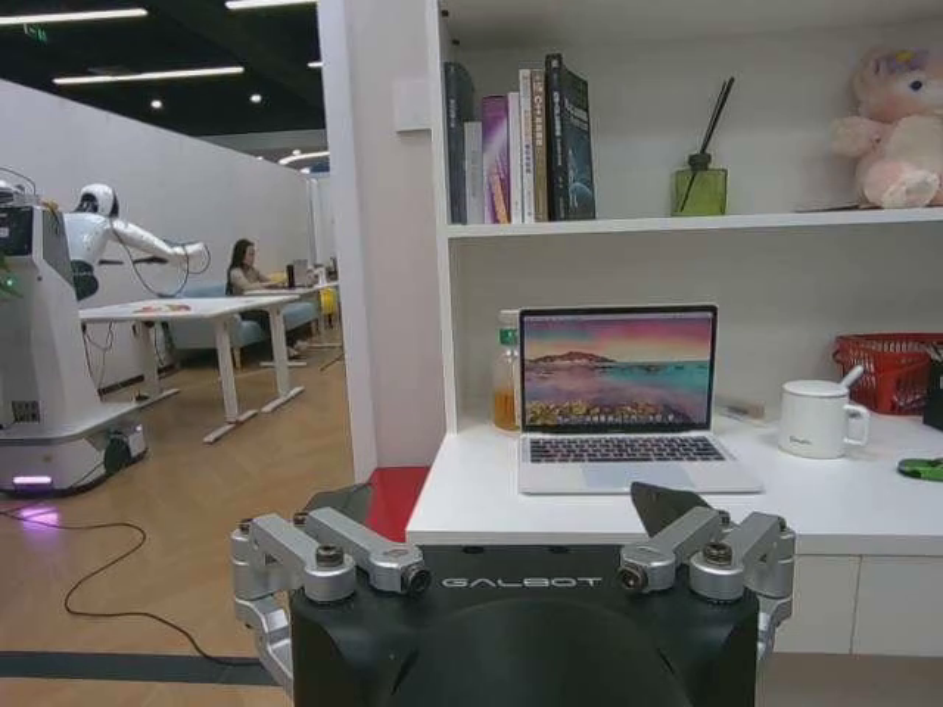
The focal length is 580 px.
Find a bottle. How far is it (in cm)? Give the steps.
Pixel: (702, 183)
Endpoints: (674, 184), (725, 184)
Apparent span = 725 - 674 = 51 px
Physical span ≈ 1.5 cm
Depth = focal length · physical span / apparent span = 580 · 1.5 / 51 = 17.1 cm
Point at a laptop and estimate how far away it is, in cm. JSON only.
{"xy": [616, 379], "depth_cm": 16.4}
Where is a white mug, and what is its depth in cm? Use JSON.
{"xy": [817, 408], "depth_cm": 14.2}
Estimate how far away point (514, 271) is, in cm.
19.4
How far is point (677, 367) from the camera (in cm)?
16.2
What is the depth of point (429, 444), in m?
0.229
